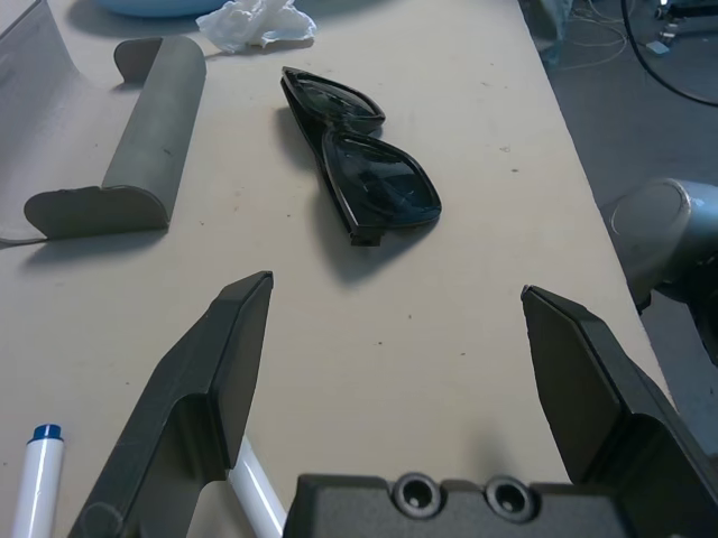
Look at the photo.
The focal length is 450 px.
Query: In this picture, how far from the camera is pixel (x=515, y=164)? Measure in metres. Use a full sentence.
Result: The distance from the camera to pixel (x=515, y=164) is 0.222 metres.
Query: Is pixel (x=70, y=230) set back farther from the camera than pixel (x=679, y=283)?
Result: No
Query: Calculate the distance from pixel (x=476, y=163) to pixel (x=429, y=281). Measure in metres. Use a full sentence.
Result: Between pixel (x=476, y=163) and pixel (x=429, y=281), the distance is 0.083 metres.
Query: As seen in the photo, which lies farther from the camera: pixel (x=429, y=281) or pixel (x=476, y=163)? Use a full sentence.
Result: Seen from the camera, of pixel (x=429, y=281) and pixel (x=476, y=163) the further one is pixel (x=476, y=163).
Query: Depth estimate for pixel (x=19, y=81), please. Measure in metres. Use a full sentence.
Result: The camera sees pixel (x=19, y=81) at a depth of 0.226 metres.
